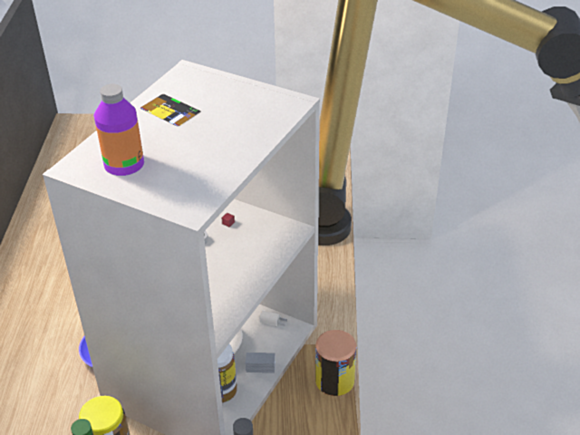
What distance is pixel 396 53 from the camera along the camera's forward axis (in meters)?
2.529

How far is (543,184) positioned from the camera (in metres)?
3.240

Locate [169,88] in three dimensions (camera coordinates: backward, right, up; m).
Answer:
(-1.393, -0.197, 0.212)

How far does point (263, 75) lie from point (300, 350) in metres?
2.372

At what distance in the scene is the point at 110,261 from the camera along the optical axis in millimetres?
1274

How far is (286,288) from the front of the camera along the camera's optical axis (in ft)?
5.493

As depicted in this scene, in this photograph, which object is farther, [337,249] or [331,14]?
[331,14]

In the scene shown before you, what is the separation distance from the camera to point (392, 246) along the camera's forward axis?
2.991m

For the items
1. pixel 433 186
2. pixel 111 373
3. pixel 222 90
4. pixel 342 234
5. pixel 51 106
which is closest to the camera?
pixel 222 90

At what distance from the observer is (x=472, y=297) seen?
2.797 m

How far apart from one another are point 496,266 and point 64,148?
59.55 inches

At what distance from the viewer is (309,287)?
64.51 inches

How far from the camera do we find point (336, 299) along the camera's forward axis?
1777mm

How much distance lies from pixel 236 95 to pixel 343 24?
315 mm

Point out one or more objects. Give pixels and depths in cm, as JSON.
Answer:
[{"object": "can", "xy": [335, 362], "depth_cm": 151.9}, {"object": "charger", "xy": [271, 318], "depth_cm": 169.0}]

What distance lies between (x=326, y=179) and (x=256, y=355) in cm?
41.9

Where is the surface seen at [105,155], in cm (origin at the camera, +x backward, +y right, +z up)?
(-120.2, -26.1, 8.8)

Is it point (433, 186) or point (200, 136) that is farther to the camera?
point (433, 186)
